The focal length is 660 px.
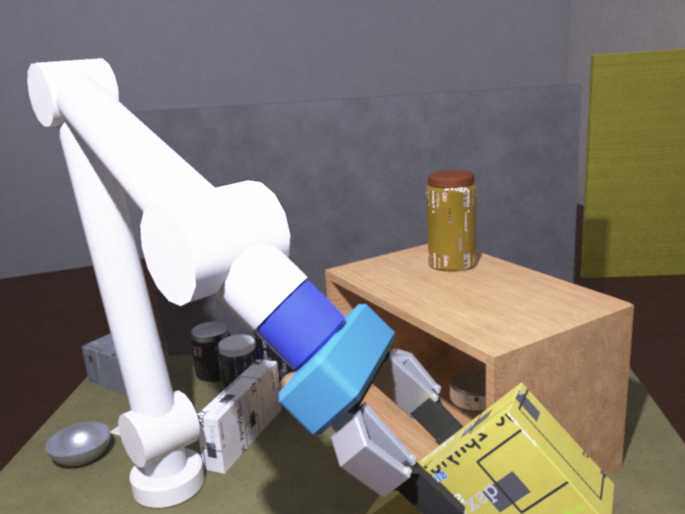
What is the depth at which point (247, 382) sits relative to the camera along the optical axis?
3.450 ft

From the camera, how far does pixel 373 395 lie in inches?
44.84

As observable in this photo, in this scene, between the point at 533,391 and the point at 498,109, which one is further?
the point at 498,109

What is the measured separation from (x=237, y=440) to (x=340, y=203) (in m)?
0.746

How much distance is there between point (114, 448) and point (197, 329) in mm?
272

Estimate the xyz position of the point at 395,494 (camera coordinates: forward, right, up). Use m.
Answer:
(0.502, 0.041, -0.182)

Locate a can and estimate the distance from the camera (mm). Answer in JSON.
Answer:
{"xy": [469, 390], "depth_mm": 1066}

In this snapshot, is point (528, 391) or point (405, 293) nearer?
point (528, 391)

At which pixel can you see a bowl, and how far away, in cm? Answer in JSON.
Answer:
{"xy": [78, 443], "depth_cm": 106.8}

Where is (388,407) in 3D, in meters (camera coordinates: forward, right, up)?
(1.098, 0.077, -0.252)

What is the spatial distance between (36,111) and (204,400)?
0.584 metres

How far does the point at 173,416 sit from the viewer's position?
908mm

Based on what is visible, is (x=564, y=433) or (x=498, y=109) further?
(x=498, y=109)

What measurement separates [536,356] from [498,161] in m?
0.851

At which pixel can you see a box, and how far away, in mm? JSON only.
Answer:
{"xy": [239, 415], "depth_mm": 1008}

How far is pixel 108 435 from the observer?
1.037 metres

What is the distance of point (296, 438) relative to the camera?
3.457 ft

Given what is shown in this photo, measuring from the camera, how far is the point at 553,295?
2.975 feet

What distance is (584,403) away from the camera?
0.851 metres

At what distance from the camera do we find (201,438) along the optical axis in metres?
0.973

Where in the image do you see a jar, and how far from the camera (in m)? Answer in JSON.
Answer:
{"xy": [208, 349], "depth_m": 1.227}
